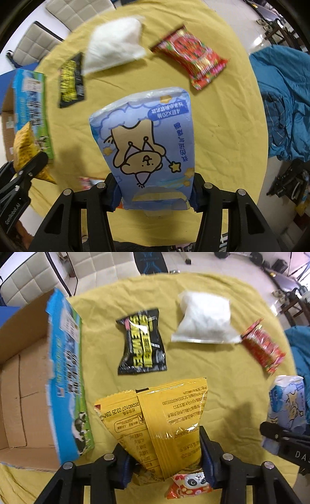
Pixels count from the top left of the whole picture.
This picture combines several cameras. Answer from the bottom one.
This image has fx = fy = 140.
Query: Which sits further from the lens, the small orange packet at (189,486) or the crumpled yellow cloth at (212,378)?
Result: The crumpled yellow cloth.
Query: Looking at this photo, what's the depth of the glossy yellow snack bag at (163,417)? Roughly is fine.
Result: About 0.08 m.
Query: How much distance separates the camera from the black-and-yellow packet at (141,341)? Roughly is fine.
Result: About 0.24 m.
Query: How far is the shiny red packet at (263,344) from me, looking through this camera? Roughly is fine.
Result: About 0.22 m.
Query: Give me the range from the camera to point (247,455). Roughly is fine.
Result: About 0.20 m.
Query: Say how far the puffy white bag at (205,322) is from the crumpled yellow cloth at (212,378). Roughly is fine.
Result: About 0.09 m.
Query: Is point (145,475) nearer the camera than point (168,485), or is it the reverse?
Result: Point (145,475).
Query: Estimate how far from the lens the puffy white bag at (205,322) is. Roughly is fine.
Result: About 0.21 m.
